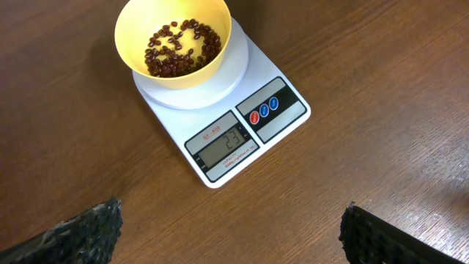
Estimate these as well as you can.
<question>How much reach is still needed along the approach axis to get level with the bowl at (145, 14)? I need it in millimetres. Answer in JSON.</question>
<answer>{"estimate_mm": 226}</answer>
<question>Is the target, the bowl at (145, 14), left or right of where the fingers are? Answer in JSON.</question>
<answer>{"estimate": "left"}</answer>
<question>How far must I translate sideways so my jaws align with the display at (230, 140)? I need it in millimetres. Answer in JSON. Count left as positive.</question>
<answer>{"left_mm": 5}</answer>
<question>How far must the jaws travel forward to reach the level of the scale at (227, 117)? I need it in millimetres. Answer in JSON.</question>
<answer>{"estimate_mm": 186}</answer>
<question>What's the approach-axis offset to the display at (230, 140) from the fingertips? I need it in millimetres. Answer in JSON.</question>
<answer>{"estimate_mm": 170}</answer>
